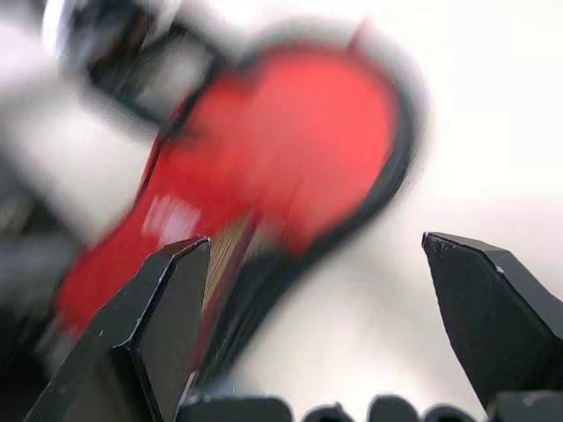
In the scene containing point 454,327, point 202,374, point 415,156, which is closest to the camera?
point 454,327

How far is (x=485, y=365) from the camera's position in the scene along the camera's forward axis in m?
0.074

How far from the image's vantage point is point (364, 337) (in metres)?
0.191

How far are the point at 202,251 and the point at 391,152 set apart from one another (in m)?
0.166

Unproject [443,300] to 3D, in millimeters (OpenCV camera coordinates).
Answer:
(45, 24, 93)

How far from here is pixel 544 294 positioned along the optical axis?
0.065 meters

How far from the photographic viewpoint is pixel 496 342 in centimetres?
7.0

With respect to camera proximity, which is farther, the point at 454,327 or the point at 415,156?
the point at 415,156

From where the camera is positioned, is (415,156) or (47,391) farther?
(415,156)

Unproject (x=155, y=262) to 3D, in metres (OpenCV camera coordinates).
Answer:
(-0.027, 0.011, 0.076)

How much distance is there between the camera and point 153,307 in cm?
6.4

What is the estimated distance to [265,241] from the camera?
20.5cm

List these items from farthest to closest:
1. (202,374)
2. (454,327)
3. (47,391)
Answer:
(202,374) → (454,327) → (47,391)

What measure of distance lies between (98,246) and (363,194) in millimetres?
168

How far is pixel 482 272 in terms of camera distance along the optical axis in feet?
0.246

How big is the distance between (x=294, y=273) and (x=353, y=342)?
0.162ft

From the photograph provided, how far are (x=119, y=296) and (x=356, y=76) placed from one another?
24.0 cm

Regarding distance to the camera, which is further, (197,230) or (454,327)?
(197,230)

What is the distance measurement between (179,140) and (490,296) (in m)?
0.212

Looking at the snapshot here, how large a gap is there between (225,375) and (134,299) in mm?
138

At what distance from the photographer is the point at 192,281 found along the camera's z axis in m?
0.087

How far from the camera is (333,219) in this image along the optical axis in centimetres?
20.8

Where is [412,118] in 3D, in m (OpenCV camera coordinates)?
(0.092, -0.063, 0.236)
